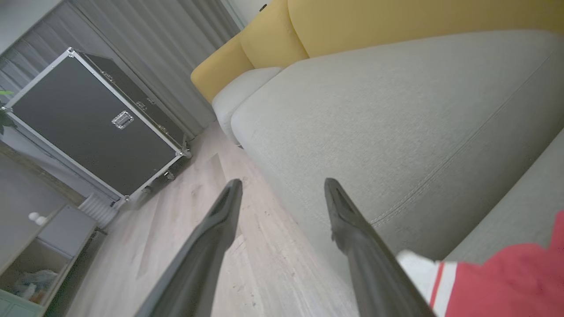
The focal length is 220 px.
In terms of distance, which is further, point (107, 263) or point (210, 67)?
point (210, 67)

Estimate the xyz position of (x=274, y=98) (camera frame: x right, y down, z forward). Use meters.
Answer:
(-0.026, -0.267, 0.830)

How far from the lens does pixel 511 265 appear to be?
0.516 feet

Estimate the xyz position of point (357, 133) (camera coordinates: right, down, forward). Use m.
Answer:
(0.137, -0.063, 0.391)

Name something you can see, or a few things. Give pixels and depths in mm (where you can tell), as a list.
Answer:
- black flight case [92,127]: 1723 mm
- jersey [506,281]: 152 mm
- wooden floor [185,229]

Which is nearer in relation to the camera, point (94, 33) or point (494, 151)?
point (494, 151)

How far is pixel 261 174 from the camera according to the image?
121.9 cm

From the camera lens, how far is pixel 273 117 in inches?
27.71

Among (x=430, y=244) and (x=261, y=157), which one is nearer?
(x=430, y=244)

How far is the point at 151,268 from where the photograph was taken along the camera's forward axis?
1.179 m

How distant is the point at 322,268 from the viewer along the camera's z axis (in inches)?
24.82

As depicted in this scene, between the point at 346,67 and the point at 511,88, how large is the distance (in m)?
0.424

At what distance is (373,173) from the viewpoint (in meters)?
0.321

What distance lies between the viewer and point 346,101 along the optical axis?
48.5 cm

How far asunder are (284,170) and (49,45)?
334.3 centimetres

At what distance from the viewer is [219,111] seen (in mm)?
1539

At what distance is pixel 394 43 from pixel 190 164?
2024 mm

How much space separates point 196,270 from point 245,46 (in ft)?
7.414
